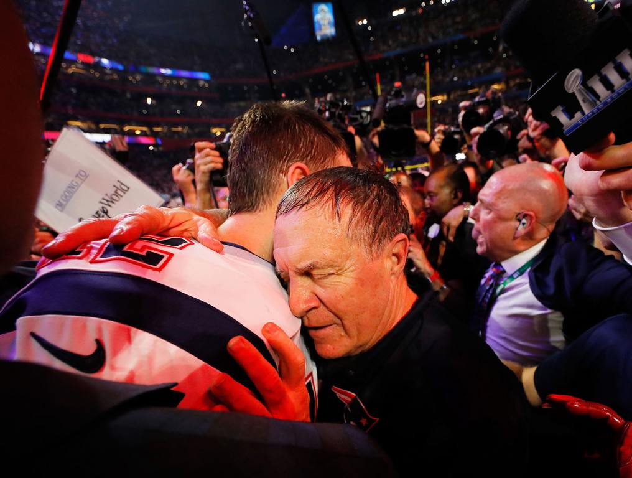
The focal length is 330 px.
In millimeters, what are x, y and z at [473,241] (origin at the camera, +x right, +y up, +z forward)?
(1739, -31, 3617)

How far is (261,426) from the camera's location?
39 centimetres

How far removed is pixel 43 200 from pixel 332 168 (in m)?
2.26

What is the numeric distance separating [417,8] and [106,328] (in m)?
39.3

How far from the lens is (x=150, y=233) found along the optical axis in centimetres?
108

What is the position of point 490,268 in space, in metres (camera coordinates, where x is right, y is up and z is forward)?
(1.62, -0.28, 3.04)

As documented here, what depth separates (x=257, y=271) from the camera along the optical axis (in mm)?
1064

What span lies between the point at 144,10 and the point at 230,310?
135 ft

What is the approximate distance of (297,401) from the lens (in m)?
0.92

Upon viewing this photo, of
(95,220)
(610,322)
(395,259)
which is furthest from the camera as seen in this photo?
(610,322)

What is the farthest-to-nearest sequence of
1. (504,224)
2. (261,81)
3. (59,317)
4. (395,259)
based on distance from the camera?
(261,81), (504,224), (395,259), (59,317)

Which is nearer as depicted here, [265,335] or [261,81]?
[265,335]

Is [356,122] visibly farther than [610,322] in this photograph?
Yes

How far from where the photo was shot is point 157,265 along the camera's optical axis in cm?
85

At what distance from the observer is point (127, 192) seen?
2291 millimetres

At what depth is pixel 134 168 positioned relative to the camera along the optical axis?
2656 centimetres

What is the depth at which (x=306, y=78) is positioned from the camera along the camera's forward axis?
31141mm

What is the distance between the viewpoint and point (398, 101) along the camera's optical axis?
3871 mm

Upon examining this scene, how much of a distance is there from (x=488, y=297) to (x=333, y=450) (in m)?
2.73

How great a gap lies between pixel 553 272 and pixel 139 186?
118 inches

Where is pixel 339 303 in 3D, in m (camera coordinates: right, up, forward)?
(0.08, -0.22, 1.11)

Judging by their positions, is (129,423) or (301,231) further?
(301,231)

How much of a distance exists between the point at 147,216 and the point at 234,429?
2.89 feet
